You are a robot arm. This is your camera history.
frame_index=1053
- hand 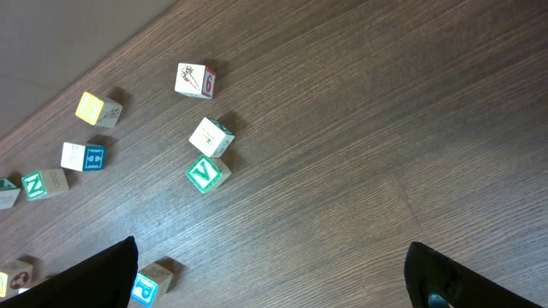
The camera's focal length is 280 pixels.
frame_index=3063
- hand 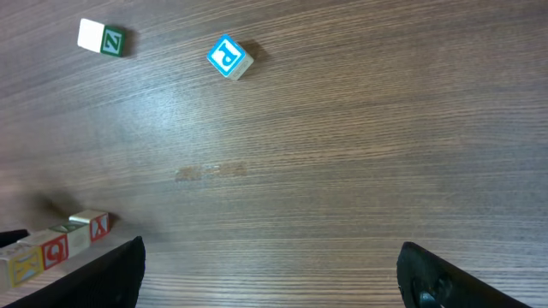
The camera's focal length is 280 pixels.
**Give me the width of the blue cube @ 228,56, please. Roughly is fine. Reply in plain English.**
To fit around the blue cube @ 228,56, the fingers should spread 38 millimeters.

